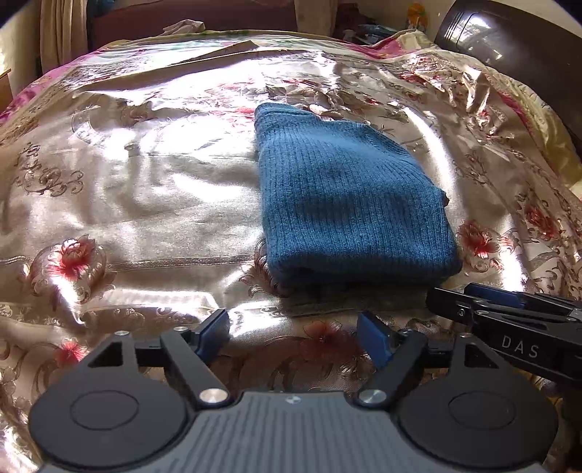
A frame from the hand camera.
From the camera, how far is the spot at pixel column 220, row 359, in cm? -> Approximately 15.0 centimetres.
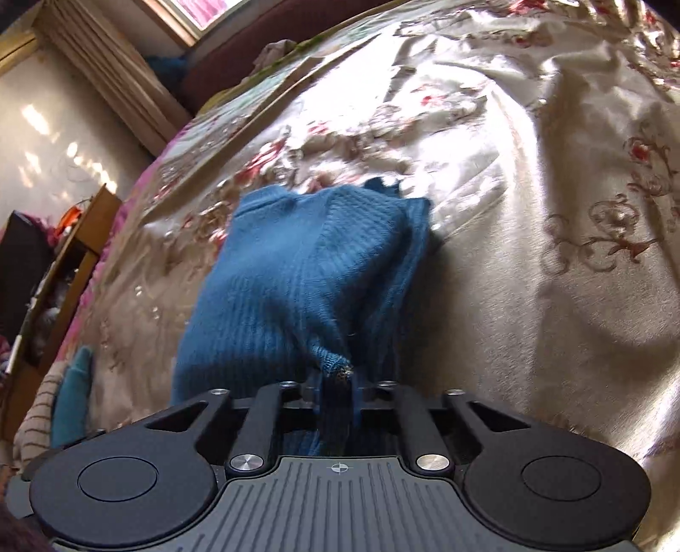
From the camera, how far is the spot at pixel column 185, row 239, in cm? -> Approximately 44.0 centimetres.
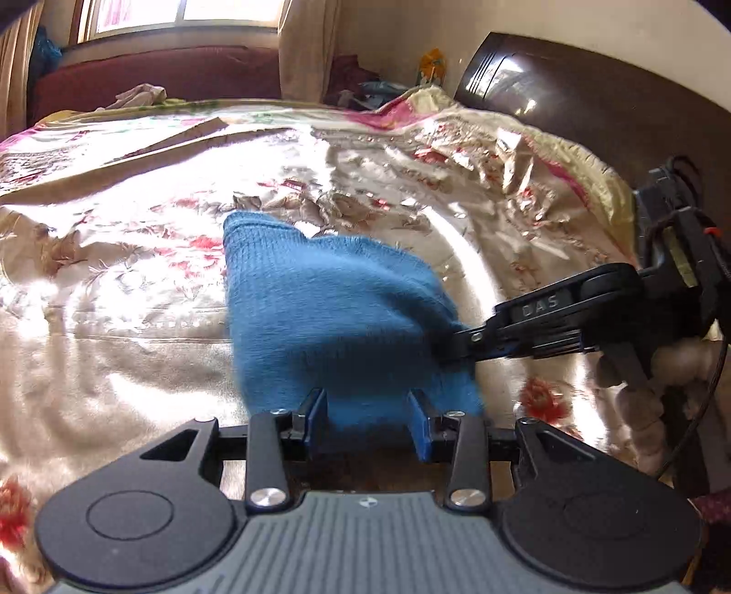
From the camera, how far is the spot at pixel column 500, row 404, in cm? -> Approximately 26.0 centimetres.
